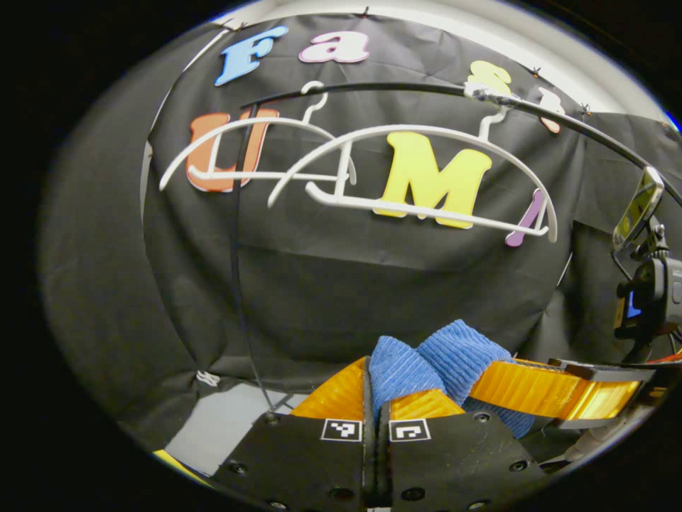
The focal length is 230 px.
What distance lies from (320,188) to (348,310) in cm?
40.9

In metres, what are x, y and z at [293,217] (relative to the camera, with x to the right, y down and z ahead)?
(-0.123, -0.110, 0.569)

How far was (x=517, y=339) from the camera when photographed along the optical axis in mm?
758

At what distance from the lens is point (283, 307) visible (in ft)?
2.237

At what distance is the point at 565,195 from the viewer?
0.486 meters

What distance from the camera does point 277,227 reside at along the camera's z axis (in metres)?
0.578

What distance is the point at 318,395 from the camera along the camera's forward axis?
0.091 m

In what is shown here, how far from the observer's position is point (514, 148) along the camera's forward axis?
1.588 ft

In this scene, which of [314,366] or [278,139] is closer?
[278,139]

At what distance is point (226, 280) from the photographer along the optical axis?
26.92 inches

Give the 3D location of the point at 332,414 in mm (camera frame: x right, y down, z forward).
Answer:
(-7, 75, 73)

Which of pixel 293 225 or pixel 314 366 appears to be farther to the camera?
pixel 314 366

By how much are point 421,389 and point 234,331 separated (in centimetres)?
88.8

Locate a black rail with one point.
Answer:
(392, 86)

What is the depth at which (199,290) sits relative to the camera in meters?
0.688

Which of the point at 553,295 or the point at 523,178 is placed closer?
the point at 523,178

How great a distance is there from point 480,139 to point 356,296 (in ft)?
1.860

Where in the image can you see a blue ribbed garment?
[457, 353]

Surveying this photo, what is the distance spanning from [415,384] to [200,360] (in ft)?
3.387
